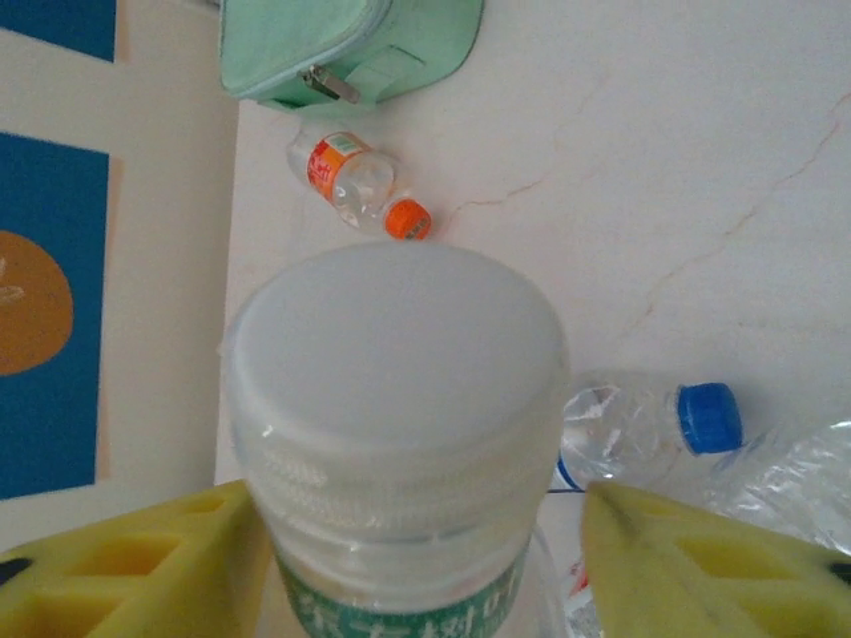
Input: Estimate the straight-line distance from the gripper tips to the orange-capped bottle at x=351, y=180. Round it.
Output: 0.33 metres
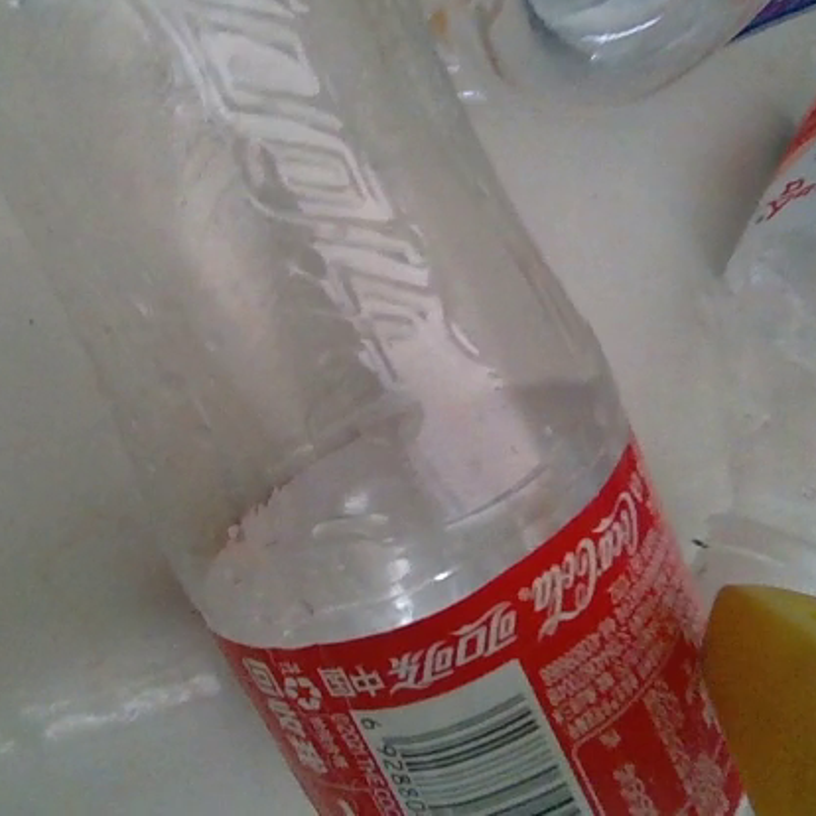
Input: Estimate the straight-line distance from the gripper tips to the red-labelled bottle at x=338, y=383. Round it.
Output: 0.03 metres
